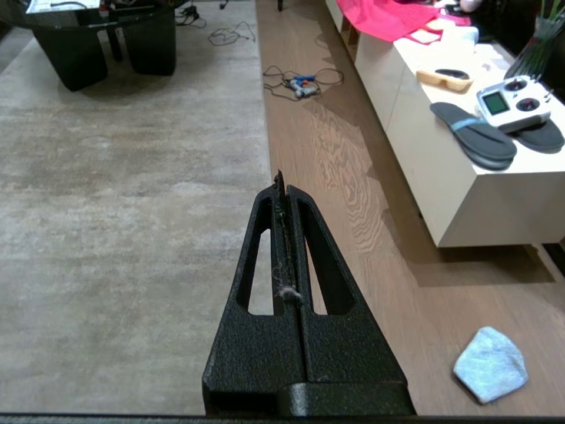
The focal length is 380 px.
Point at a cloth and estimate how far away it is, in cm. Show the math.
Pixel: (491, 364)
Edge pixels: (467, 390), (514, 344)
Span in pixels = √((514 - 467)² + (390 - 344)²) = 66 px
Real span ≈ 16.7 cm
Distance = focal length × real span / span in pixels = 380 × 16.7 / 66 = 96.2 cm
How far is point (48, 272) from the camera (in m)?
1.188
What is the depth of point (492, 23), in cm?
138.5
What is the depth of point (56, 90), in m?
1.892
